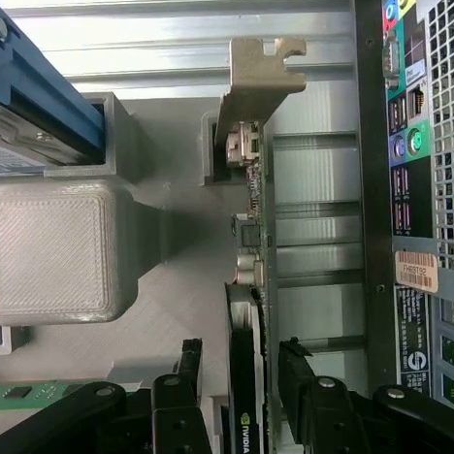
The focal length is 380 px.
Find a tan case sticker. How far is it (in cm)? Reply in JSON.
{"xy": [418, 272], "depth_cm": 18.1}
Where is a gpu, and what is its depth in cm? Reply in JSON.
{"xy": [244, 354], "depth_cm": 14.0}
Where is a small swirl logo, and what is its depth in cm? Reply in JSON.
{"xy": [244, 422], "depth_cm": 14.2}
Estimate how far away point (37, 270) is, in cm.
7.3
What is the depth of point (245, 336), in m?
0.140
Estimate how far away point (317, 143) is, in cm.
22.3
